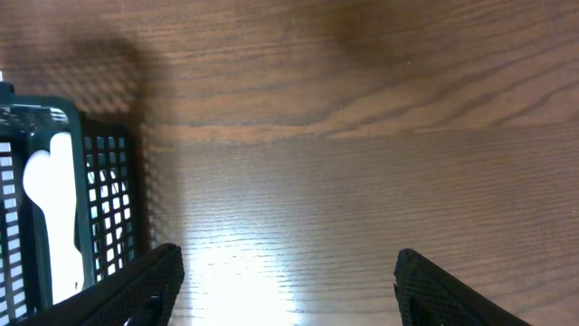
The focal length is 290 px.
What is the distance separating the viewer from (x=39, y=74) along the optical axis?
0.884 ft

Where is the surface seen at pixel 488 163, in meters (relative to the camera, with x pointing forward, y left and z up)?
(0.254, -0.176, -0.001)

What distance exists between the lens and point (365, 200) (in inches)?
10.33

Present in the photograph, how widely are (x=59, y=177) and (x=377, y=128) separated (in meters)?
0.287

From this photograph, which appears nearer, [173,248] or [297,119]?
[173,248]

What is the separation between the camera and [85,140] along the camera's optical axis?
200 mm

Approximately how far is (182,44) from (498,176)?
30.2 cm

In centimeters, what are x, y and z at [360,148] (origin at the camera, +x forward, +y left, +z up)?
(25.9, -6.5, 1.2)

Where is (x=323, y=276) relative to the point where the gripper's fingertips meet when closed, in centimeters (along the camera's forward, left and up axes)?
(17.5, -3.4, -7.1)

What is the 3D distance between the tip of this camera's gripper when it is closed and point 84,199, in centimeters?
15.8

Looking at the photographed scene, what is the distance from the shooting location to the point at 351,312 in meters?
0.271

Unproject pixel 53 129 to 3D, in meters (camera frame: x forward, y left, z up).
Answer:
(0.265, 0.213, 0.030)

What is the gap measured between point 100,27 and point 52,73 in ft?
0.206

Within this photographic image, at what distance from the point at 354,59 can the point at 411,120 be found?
7.3cm

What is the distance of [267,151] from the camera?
26.4 centimetres

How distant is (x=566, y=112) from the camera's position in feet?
0.812

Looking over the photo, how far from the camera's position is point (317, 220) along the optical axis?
26.6 centimetres

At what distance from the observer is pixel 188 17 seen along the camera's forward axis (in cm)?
25.9

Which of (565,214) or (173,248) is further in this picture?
(565,214)

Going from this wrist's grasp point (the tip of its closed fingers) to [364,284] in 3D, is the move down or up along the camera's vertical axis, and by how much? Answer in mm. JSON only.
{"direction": "down", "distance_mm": 78}

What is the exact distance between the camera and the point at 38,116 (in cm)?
24.0

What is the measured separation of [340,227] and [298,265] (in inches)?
2.08

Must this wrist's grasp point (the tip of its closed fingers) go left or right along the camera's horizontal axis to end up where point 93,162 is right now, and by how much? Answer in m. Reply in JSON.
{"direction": "left", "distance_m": 0.133}

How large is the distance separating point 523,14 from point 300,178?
0.232 metres
